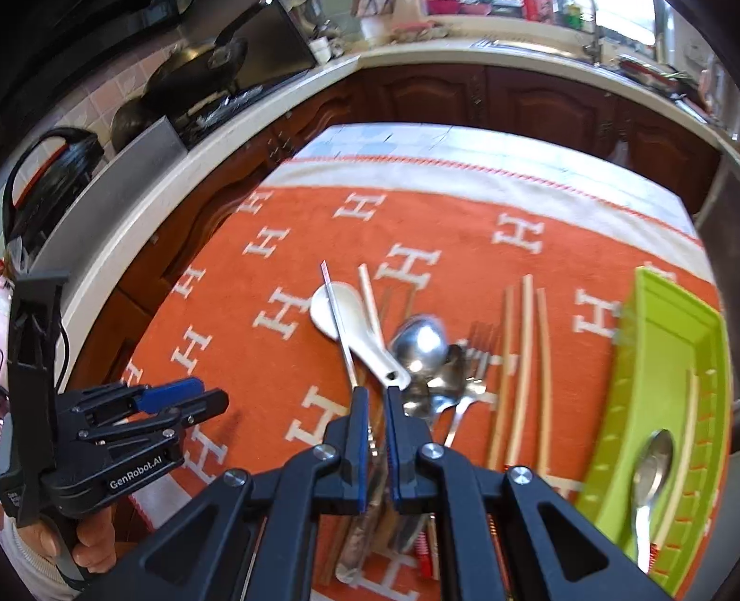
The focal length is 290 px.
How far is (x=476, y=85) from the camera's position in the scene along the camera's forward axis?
22.31 inches

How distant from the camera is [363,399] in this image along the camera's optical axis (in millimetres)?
107

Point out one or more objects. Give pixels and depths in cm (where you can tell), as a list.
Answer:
- green tray (666, 396)
- fork (476, 367): 18.7 cm
- steel spoon (651, 471)
- thin metal chopstick (339, 320): 21.8 cm

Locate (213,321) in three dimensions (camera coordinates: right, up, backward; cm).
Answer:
(-16.3, -2.0, -27.0)

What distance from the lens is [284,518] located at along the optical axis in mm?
49

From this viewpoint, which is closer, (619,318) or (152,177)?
(619,318)

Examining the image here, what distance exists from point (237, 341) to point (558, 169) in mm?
440

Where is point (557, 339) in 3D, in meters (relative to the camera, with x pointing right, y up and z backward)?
(0.142, -0.027, -0.184)

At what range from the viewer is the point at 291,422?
0.20 m

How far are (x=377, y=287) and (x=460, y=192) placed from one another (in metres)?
0.15

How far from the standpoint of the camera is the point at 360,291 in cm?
24.8

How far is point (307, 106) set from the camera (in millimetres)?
539

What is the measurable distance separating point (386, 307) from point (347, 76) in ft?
2.40

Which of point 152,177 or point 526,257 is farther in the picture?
point 152,177

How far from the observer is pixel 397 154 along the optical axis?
0.38m

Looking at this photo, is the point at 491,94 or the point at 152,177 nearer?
the point at 152,177

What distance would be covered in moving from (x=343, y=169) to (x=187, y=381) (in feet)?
1.07

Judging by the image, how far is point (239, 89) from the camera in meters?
0.61
